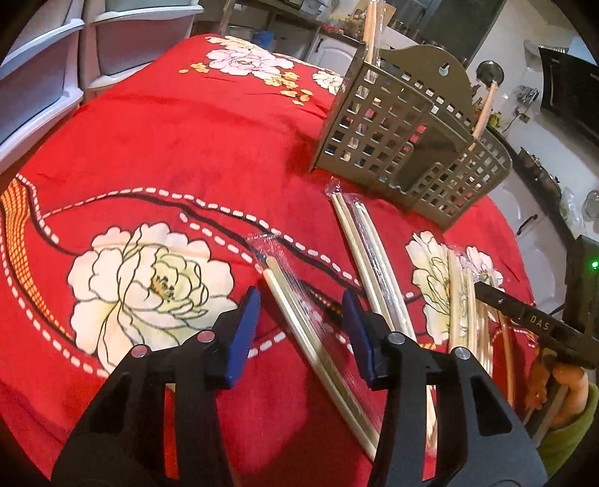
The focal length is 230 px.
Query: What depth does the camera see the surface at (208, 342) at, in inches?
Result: 2.8
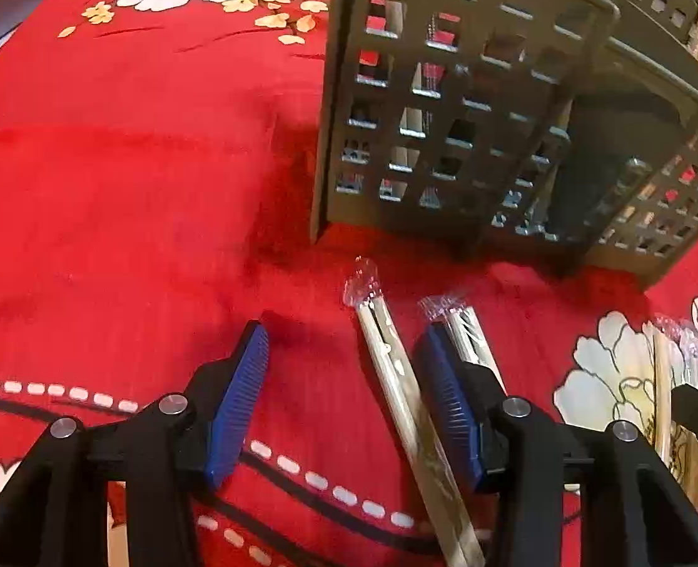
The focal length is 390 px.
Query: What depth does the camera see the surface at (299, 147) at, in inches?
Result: 6.1
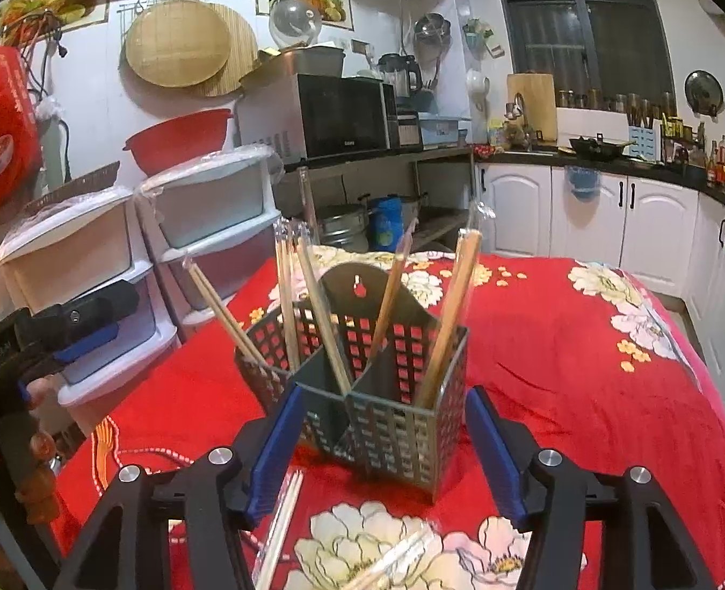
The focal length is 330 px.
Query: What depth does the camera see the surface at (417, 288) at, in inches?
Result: 20.4
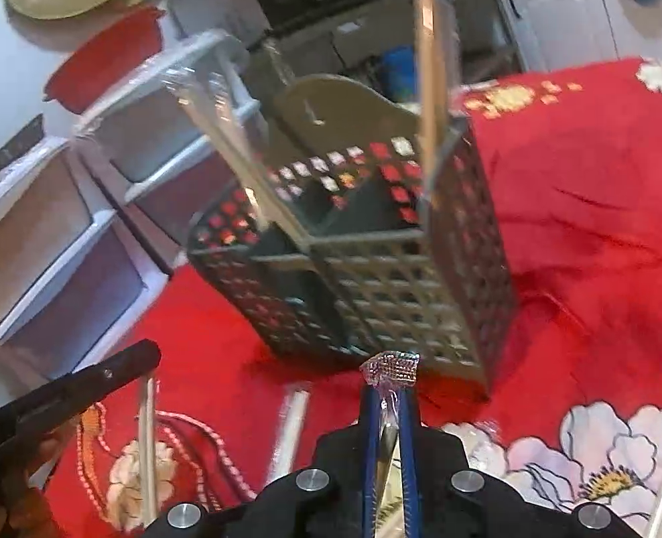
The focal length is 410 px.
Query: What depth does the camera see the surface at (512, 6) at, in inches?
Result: 51.9
